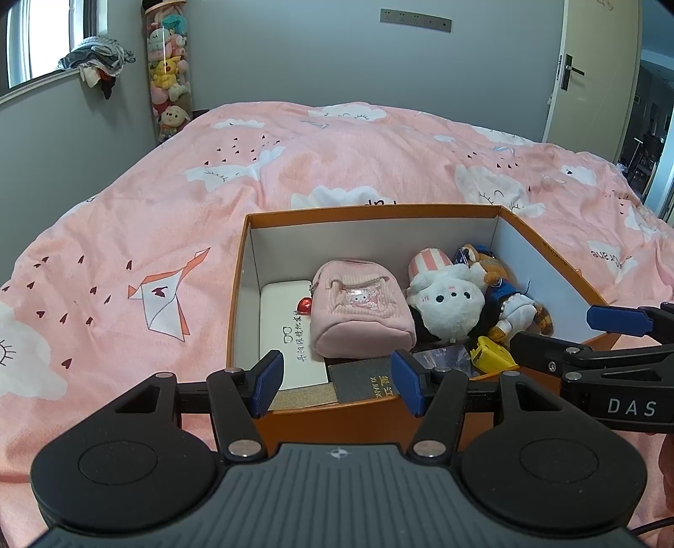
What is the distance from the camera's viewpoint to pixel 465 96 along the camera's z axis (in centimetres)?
158.4

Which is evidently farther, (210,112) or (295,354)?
(210,112)

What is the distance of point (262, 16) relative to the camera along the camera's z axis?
4.364ft

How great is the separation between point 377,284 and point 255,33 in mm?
1927

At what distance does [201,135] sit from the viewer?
75.0 cm

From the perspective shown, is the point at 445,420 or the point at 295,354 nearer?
the point at 445,420

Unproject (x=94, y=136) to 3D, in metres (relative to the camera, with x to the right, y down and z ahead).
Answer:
(-1.235, -0.734, 1.107)

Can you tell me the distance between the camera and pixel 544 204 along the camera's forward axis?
0.561 meters

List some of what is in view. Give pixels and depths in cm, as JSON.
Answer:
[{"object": "pink pouch", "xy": [360, 310], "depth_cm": 27.1}, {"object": "pink bed", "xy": [126, 219], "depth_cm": 42.2}]

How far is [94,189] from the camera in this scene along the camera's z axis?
1201 mm

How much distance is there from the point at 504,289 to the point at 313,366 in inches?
8.31

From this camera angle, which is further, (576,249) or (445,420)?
(576,249)

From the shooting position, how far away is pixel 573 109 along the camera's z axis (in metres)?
1.400

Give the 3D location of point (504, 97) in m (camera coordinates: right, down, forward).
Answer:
(1.057, -1.168, 1.537)

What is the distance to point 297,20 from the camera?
1.357 m

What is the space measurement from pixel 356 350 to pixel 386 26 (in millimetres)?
1923

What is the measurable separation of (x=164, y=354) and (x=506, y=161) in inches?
29.16

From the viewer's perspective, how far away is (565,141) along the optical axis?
61.48 inches
